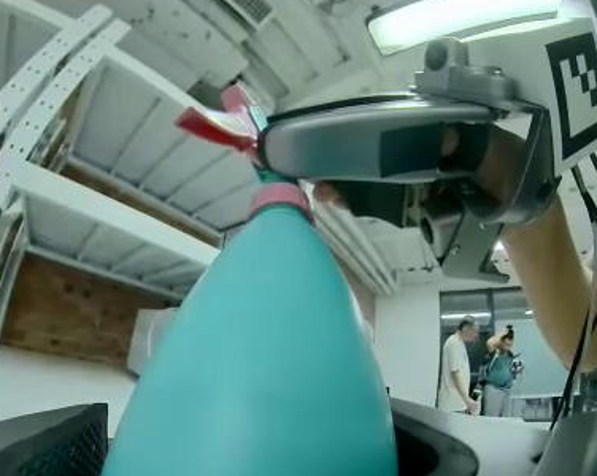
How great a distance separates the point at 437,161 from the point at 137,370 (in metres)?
0.913

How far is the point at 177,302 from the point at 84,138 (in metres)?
0.901

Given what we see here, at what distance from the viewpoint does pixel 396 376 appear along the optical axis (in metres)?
3.654

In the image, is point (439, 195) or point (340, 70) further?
point (340, 70)

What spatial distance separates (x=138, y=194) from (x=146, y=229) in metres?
0.758

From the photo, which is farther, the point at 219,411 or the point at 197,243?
the point at 197,243

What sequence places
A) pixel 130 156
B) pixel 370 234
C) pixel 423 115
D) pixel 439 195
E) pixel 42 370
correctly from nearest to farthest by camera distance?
pixel 423 115 → pixel 439 195 → pixel 42 370 → pixel 130 156 → pixel 370 234

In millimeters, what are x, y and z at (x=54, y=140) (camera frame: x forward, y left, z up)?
(693, 990, 492)

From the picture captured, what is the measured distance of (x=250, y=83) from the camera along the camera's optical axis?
1374 mm

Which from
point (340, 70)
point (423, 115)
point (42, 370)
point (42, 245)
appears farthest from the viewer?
point (340, 70)

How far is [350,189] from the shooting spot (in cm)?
18.2

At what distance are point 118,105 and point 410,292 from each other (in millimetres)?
4699

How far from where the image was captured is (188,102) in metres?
0.647

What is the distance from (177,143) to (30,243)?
2.221 ft

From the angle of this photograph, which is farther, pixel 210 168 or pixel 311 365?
pixel 210 168

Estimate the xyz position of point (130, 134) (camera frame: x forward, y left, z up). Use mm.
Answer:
(739, 585, 418)

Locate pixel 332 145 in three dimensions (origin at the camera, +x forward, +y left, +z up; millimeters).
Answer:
(105, -15, 39)

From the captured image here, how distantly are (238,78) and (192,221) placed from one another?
89.4cm

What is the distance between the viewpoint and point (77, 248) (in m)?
0.619

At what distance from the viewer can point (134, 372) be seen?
626mm

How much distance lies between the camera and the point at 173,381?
51 mm

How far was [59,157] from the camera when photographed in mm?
700

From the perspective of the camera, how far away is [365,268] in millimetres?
3501
